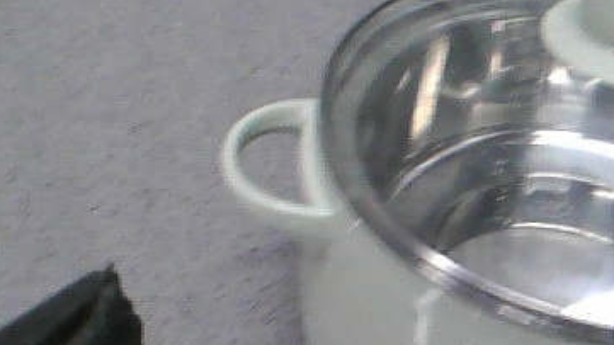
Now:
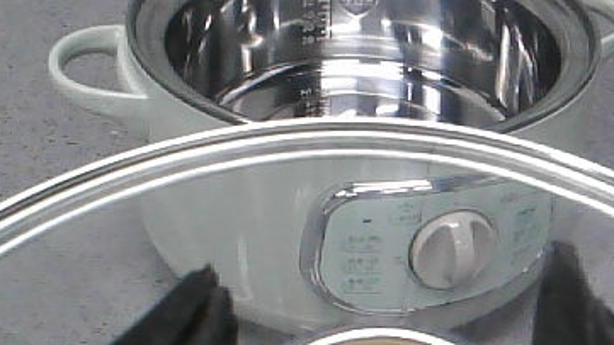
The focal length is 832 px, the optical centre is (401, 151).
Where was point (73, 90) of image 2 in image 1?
[250, 200]
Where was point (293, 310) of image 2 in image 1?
out of view
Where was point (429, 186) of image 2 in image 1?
out of view
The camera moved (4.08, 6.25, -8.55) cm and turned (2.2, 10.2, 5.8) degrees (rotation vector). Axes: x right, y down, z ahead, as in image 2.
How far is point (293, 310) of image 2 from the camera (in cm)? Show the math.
In image 1: out of view, so can't triangulate
Depth ≈ 37.6 cm
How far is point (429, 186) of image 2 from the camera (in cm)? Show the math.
In image 1: out of view, so can't triangulate
Depth ≈ 32.9 cm
